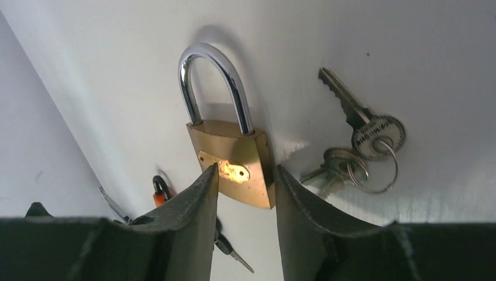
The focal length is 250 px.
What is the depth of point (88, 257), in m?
0.031
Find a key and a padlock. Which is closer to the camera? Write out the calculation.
Key: at (374, 127), depth: about 9.9 cm
Padlock: at (230, 144), depth: about 14.5 cm
Compare the depths: 9.9 < 14.5
Closer to the camera: key
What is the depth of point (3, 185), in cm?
65.3
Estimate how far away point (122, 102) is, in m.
0.287
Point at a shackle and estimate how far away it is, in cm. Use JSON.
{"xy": [200, 50], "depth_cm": 13.3}
